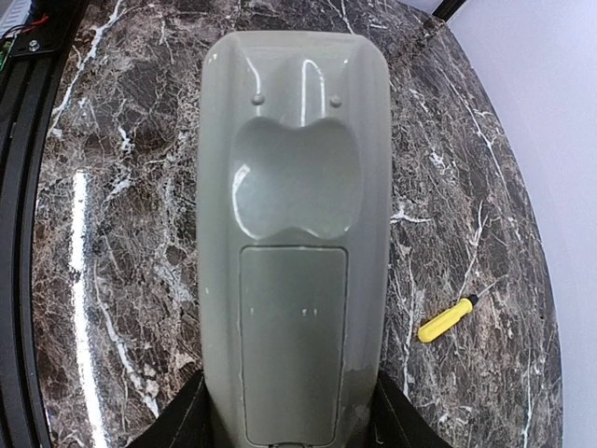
Prompt: Guess how far the spot at pixel (393, 215) is from the lens. [cm] Digits only.
Response: 33.7

Prompt: Range to the spot at pixel (224, 413) (cm)? Digits only.
Response: 7.4

Prompt: Verify: the spot at pixel (21, 254) has smaller depth from the camera than the spot at pixel (320, 77). Yes or no?
Response: no

Prompt: How far from the camera would you say the spot at pixel (270, 90) is (cm)? Digits only.
Response: 6.8

Prompt: Distance of the spot at pixel (270, 90) relative to the spot at pixel (393, 215) (cm)? Digits only.
Response: 29.5

Prompt: Checking: how far is the spot at pixel (354, 121) from the spot at pixel (320, 77) (cm)? Digits only.
Response: 1.3

Prompt: Give me the range from the camera to the spot at pixel (328, 302). [cm] Digits only.
Response: 7.1

